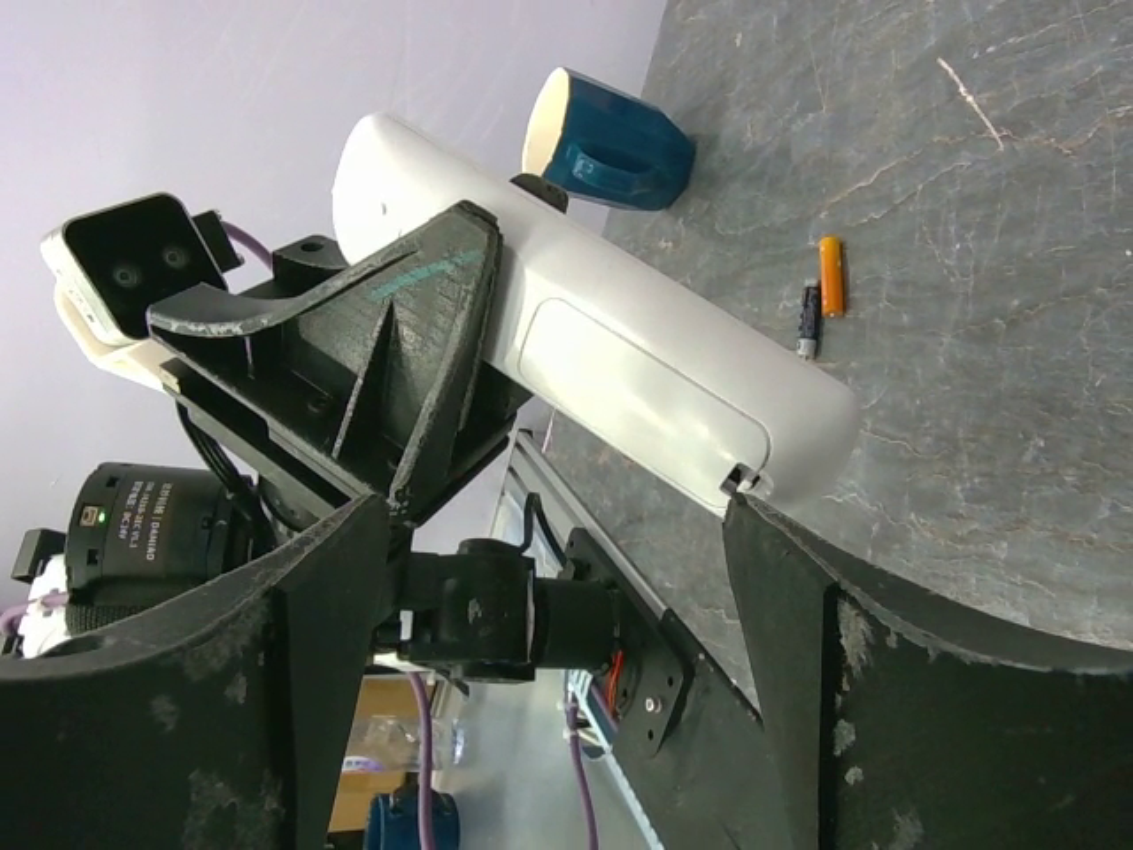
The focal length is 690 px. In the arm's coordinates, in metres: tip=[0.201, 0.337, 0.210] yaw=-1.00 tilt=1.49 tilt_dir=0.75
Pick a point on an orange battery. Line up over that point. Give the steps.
Orange battery: pixel (832, 282)
Going straight down, the gripper lands at: (1107, 596)
Offset right in the picture ≈ -0.064 m
Offset up in the picture ≈ 0.176 m
Picture right, in the arm's axes = (cos(yaw), sin(yaw)) = (cos(-1.00), sin(-1.00)) = (0.540, -0.841)
Picture up, in the arm's axes = (-sin(yaw), cos(yaw)) = (0.841, 0.540)
Move = offset right × picture right + offset up × picture up = -0.064 × (0.540, -0.841) + 0.176 × (0.841, 0.540) = (0.113, 0.149) m
New position = tip + move = (0.201, 0.337) + (0.113, 0.149) = (0.314, 0.486) m
Length of the move = √(0.113² + 0.149²) = 0.187 m
Lined up already (within 0.02 m)? 0.187 ≥ 0.02, so no
